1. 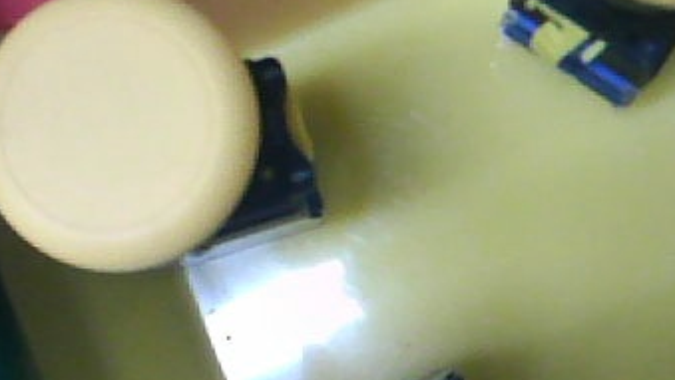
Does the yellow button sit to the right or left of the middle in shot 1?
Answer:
left
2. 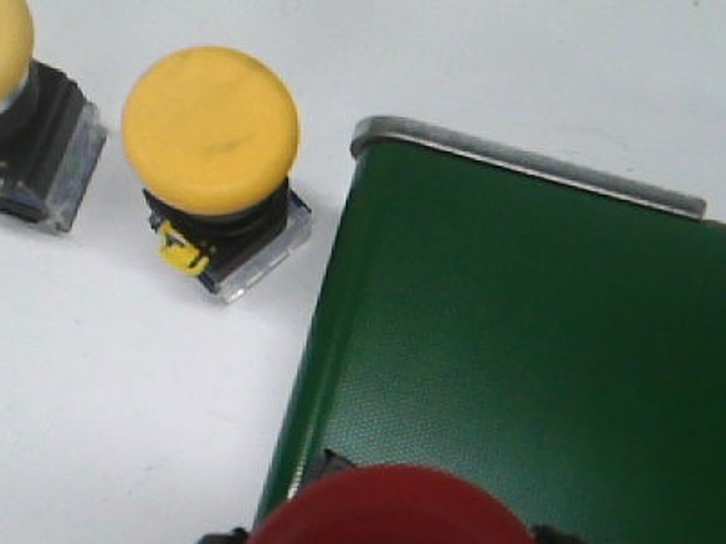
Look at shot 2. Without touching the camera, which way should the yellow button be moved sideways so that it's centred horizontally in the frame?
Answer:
right
